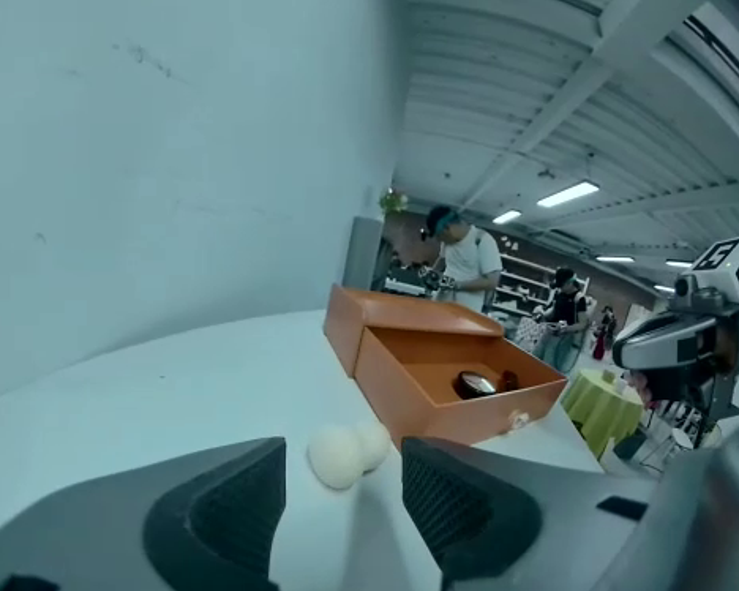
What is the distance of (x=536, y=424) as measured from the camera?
231mm

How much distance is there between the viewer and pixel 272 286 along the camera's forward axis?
50.9 cm

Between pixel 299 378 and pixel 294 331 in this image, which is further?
pixel 294 331

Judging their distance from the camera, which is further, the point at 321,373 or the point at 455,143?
the point at 455,143

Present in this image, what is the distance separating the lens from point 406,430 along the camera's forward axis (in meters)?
0.16

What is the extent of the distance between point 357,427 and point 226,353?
0.614ft

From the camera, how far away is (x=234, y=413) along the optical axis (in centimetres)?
15.8

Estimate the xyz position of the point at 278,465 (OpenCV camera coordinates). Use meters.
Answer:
(-0.037, 0.070, 0.080)

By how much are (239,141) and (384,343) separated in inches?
14.30

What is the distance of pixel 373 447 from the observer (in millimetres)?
130

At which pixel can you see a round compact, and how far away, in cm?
[477,384], 25.8 cm

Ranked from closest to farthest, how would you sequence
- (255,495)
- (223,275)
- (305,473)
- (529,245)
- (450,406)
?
(255,495) → (305,473) → (450,406) → (223,275) → (529,245)

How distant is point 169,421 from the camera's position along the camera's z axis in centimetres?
12.6

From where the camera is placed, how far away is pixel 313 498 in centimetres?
10.9

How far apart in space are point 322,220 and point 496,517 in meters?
0.75

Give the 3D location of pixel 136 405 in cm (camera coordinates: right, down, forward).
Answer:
(-18.2, 8.3, 12.4)

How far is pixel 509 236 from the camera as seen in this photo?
4031 millimetres

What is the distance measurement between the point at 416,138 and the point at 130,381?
3.56 meters
